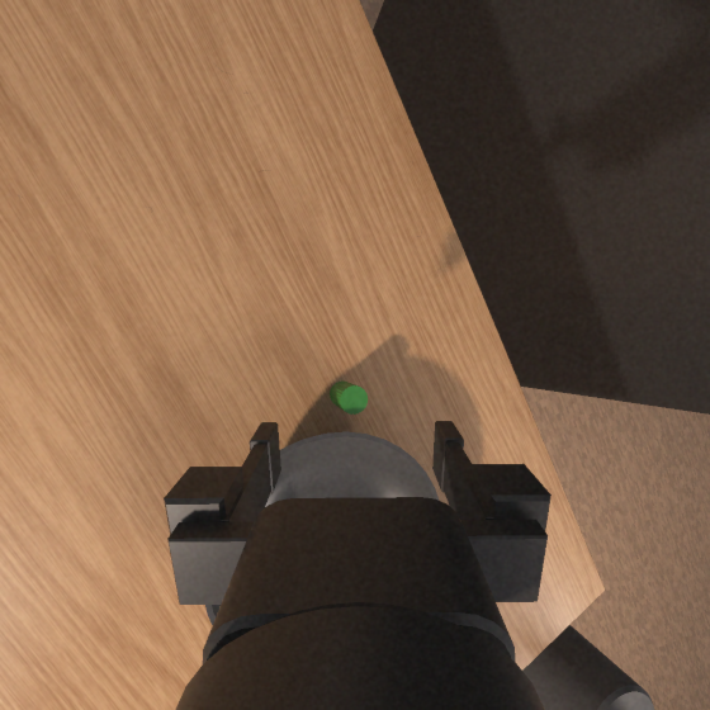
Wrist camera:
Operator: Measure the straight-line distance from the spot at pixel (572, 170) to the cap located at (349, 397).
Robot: 49.3 cm
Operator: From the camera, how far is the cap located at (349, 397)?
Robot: 20.7 cm
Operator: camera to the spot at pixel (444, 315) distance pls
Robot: 25.9 cm
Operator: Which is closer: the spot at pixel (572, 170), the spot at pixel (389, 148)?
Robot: the spot at pixel (389, 148)
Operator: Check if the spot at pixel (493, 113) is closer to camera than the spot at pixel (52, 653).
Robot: no
